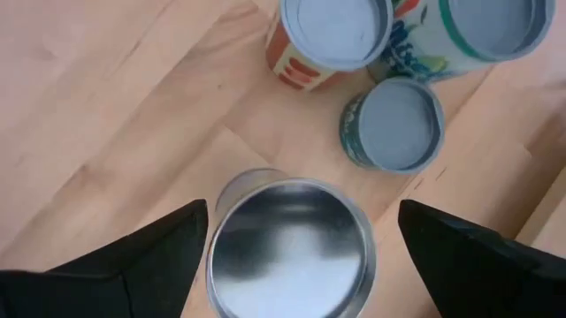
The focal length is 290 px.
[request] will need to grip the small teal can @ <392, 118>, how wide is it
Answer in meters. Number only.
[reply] 0.070
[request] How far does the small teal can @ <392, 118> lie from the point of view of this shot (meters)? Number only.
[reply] 0.189
